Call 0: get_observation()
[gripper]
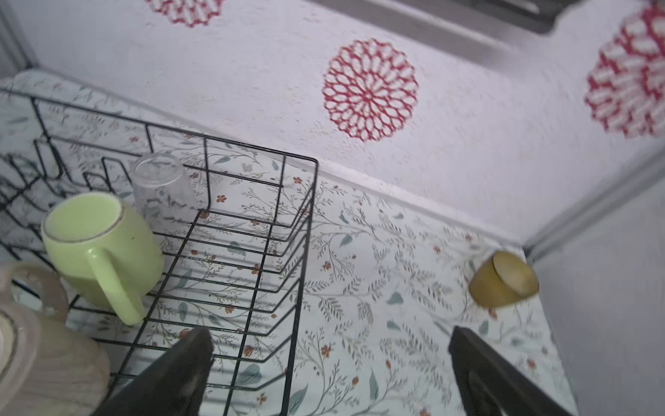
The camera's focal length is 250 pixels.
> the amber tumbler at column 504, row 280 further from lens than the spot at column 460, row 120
nope
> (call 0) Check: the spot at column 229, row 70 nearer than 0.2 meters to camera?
nope
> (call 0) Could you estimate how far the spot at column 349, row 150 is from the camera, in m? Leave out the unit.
0.532
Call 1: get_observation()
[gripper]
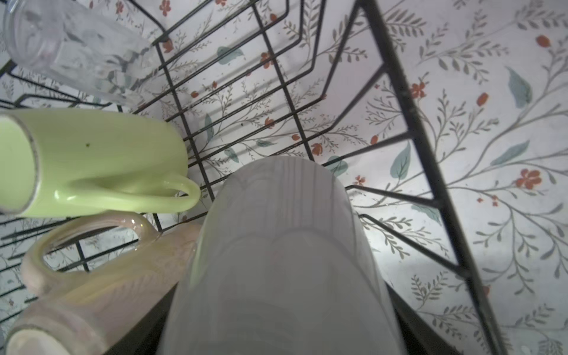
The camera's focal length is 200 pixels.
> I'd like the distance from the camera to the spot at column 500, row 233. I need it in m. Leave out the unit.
0.164
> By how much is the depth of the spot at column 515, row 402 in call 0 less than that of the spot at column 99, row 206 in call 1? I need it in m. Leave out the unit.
0.061
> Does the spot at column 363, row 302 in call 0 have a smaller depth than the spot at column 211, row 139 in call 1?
nope
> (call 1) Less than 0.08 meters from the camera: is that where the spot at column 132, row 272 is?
nope
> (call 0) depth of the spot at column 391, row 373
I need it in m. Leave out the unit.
0.333
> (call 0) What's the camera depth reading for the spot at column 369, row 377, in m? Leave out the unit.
0.325
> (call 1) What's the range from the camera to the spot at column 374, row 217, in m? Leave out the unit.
0.188
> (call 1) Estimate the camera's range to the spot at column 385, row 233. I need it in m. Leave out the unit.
0.187
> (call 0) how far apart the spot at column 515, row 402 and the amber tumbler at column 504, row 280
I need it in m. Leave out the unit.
0.367
